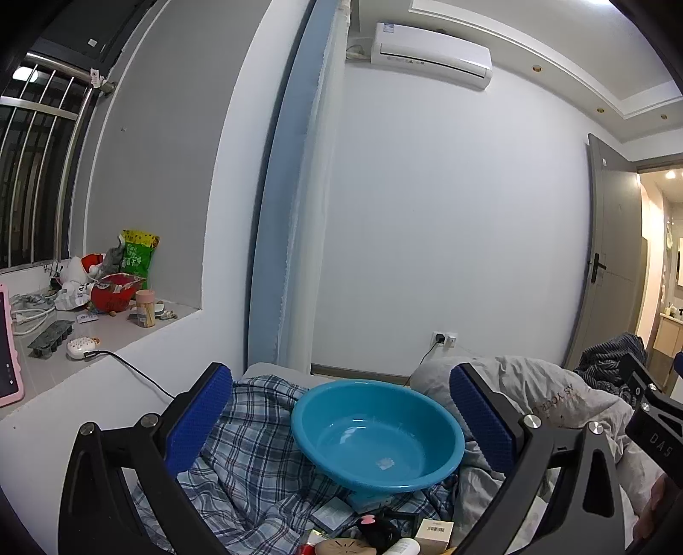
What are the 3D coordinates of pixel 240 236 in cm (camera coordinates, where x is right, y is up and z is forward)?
(-35.3, 18.3, 86.8)

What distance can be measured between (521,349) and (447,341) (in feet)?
2.075

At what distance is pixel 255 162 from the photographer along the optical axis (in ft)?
2.806

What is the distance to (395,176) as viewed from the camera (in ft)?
4.667

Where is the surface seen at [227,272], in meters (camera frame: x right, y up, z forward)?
(-0.376, 0.053, 0.810)

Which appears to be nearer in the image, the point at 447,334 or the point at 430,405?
the point at 430,405

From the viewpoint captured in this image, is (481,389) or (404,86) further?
(404,86)

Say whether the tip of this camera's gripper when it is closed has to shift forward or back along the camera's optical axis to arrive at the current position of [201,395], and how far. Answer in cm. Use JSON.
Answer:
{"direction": "back", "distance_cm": 4.4}

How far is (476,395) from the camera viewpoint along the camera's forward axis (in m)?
0.089

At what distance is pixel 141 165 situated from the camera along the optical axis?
610 mm

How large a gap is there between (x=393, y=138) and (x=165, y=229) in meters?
1.336

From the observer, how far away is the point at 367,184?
1446 millimetres

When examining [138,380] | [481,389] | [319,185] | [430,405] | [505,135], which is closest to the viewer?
[481,389]

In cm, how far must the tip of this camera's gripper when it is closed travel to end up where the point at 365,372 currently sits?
160.6

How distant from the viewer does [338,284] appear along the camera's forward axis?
156.3cm

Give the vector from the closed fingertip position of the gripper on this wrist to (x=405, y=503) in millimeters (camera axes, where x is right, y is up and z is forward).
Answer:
(116, -353, 212)

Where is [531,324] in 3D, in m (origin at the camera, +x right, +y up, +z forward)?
(1.350, -0.255, 1.493)

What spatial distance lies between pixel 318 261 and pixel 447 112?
1.290 meters

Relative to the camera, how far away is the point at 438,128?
1.339 meters

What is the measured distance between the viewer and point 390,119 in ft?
4.448

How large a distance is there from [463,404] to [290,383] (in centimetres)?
60.2

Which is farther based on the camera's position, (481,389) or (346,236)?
(346,236)

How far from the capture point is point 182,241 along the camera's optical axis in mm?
647

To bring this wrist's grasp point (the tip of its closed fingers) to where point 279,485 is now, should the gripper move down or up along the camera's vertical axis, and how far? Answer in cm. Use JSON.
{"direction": "down", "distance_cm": 32.2}

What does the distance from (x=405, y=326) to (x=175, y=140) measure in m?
1.501

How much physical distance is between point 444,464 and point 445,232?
1.338m

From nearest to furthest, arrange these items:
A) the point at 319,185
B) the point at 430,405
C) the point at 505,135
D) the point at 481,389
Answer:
the point at 481,389, the point at 430,405, the point at 319,185, the point at 505,135
